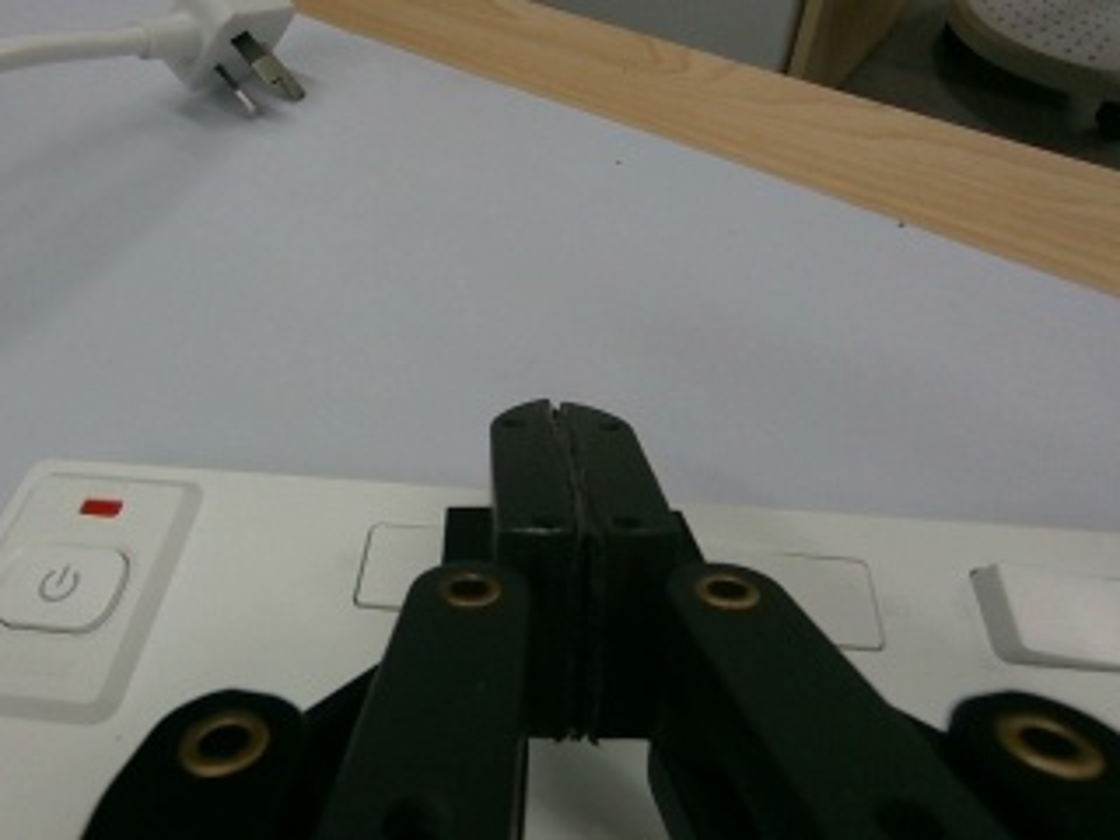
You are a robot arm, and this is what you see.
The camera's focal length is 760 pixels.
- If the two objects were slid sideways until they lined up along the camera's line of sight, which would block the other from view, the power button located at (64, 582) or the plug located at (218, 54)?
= the power button
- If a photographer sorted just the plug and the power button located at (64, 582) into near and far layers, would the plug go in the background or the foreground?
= the background
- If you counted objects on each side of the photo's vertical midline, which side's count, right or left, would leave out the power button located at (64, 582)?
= right
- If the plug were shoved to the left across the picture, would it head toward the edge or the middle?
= the edge
